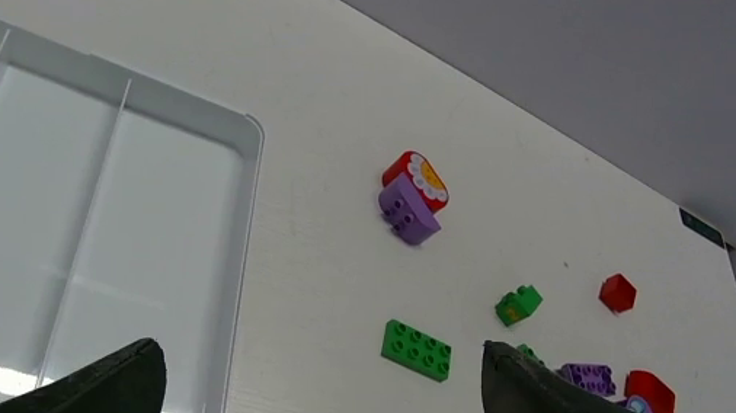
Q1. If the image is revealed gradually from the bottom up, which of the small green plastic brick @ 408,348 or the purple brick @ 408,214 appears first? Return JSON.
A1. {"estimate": "the small green plastic brick"}

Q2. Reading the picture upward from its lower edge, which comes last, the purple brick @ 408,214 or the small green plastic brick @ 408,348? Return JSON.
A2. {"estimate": "the purple brick"}

